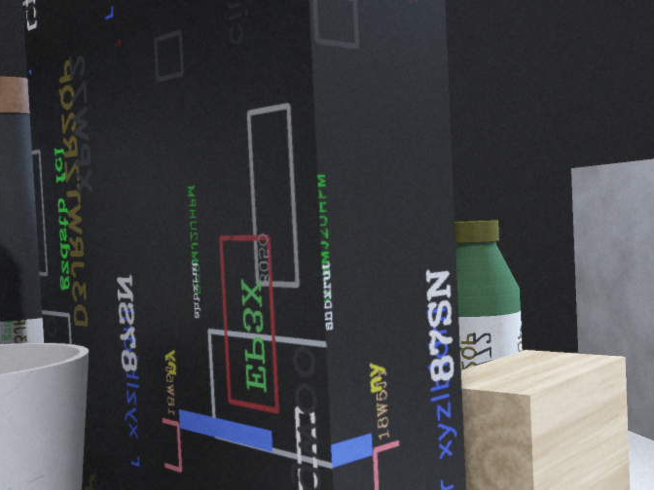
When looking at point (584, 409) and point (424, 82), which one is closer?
point (424, 82)

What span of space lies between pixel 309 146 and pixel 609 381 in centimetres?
26.6

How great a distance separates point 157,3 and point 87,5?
5.2 centimetres

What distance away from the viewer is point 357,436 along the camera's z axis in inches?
10.54

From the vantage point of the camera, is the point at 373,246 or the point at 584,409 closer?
the point at 373,246

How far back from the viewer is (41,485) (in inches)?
11.47

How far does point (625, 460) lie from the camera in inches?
18.48

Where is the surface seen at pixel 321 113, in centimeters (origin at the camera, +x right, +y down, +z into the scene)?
(-0.2, -3.8, 25.9)

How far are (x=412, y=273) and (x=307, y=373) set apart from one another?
4.7cm

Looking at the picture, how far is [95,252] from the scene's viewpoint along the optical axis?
0.361m

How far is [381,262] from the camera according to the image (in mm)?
275

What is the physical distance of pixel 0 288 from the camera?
1.395 ft

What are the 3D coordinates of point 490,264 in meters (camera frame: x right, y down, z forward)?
(0.104, 0.013, 0.571)

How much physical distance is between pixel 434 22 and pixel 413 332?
0.331 feet

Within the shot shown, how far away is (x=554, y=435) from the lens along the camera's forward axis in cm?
40.8

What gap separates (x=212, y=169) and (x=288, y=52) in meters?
0.053

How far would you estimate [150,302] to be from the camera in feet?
1.089

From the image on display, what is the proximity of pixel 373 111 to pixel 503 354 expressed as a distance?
1.078 feet

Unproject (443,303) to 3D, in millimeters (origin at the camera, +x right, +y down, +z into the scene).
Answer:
(38, 19, 294)

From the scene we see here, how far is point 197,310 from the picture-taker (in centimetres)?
30.9
